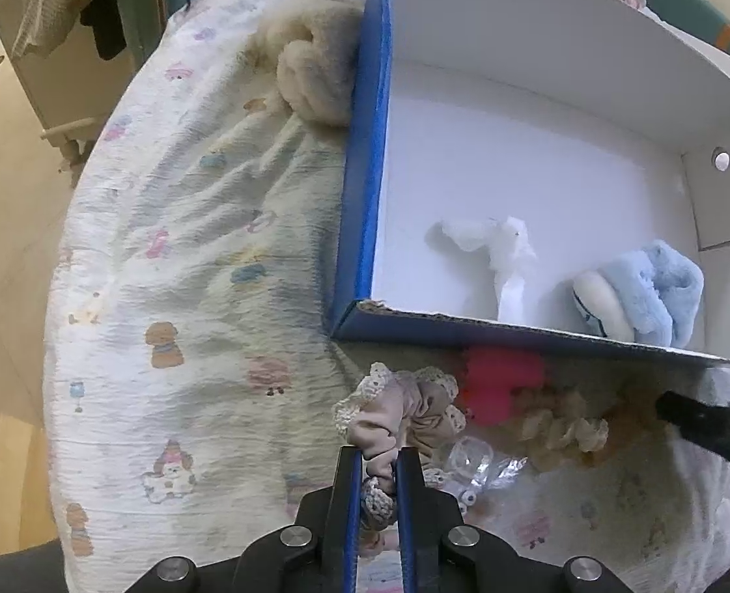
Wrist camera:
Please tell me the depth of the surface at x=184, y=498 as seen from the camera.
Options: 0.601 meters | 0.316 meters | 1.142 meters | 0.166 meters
0.166 meters
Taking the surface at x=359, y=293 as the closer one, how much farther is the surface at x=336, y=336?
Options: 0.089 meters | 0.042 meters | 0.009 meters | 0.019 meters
0.089 meters
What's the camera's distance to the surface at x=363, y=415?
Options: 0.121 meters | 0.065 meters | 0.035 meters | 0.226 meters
0.121 meters
